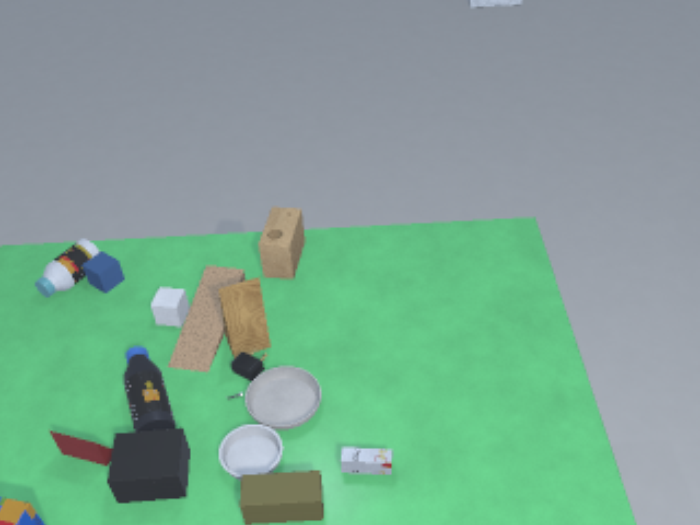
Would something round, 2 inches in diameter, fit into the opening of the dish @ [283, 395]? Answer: Yes.
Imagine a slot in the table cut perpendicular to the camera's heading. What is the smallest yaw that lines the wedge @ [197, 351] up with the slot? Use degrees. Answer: 79
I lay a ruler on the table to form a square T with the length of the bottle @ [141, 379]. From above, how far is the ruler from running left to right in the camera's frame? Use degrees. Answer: 19
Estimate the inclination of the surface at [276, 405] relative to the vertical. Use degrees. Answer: 90
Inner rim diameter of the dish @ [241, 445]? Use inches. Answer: 3
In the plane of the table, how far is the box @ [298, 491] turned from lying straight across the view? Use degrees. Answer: 3
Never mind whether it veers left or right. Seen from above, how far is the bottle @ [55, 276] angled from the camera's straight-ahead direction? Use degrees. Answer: 34
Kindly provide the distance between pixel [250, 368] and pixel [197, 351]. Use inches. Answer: 4
